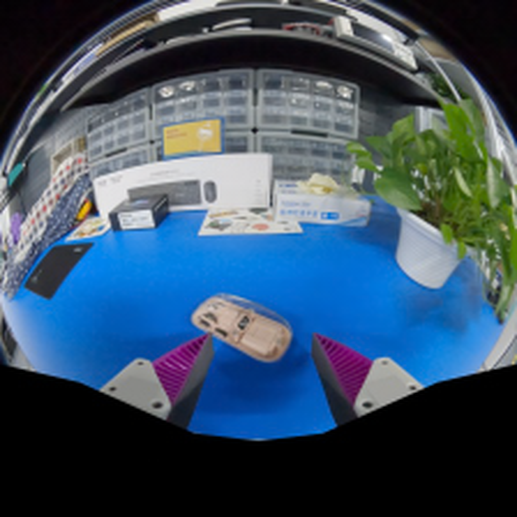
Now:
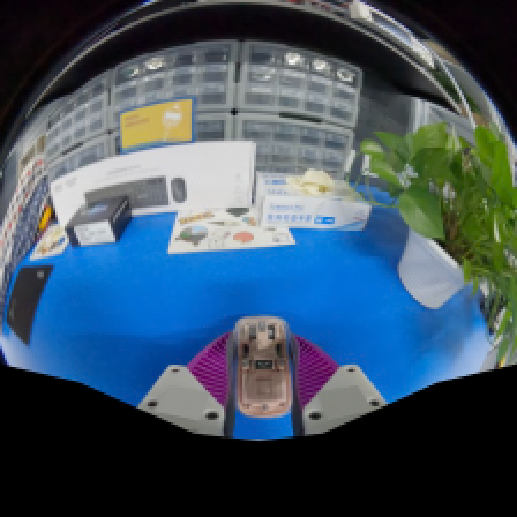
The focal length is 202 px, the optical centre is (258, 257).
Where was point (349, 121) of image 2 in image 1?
[351, 133]
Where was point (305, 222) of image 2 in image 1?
[313, 217]
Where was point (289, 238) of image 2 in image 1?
[298, 229]
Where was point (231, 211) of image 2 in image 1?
[253, 210]
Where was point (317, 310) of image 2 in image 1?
[314, 275]
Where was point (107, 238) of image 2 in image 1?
[148, 224]
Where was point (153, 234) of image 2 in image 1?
[187, 224]
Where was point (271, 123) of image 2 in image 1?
[285, 139]
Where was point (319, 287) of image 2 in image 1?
[318, 261]
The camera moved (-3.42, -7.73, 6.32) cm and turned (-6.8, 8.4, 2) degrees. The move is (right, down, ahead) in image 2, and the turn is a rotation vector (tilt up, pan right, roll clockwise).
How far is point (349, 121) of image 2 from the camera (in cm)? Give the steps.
Match in image 1: (351, 133)
Lens distortion: too large to triangulate
Depth by eye ≈ 36.3 cm
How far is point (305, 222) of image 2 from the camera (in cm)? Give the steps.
Match in image 1: (313, 217)
Lens distortion: small
Without the rotation = (313, 217) rotated by (6.8, -8.4, -2) degrees = (282, 191)
Parallax in y = 191 − 222 = -31 px
Pixels from centre = 191 − 257 = -66 px
Depth = (focal length × move down − pixels from centre × move ahead) / parallax = (202 × (-7.73) − (-66) × 6.32) / (-31) = (-1561.46 − (-417.12)) / (-31) = -1144.34 / (-31) = 36.9 cm
